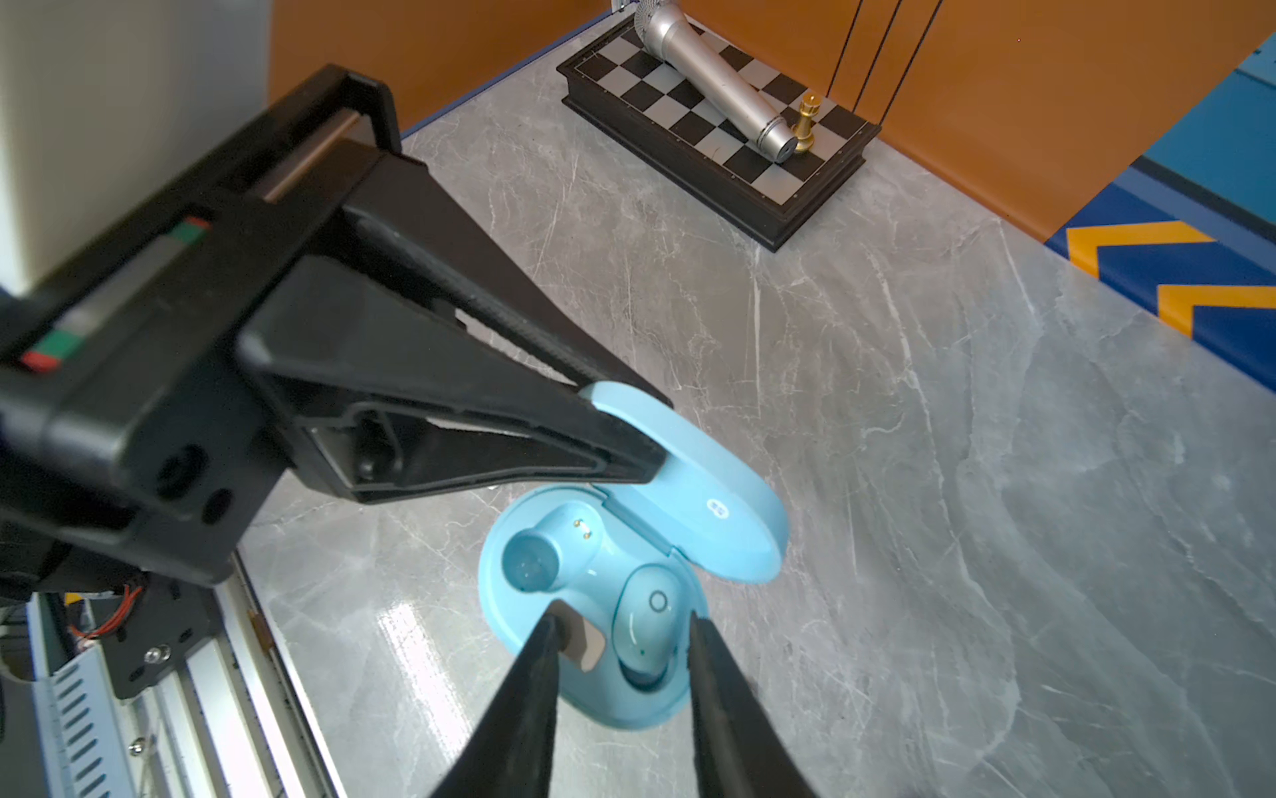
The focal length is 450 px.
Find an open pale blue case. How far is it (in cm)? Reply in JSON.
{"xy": [600, 553], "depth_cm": 10.9}
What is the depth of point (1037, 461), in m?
0.348
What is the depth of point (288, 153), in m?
0.094
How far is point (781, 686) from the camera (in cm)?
29.8
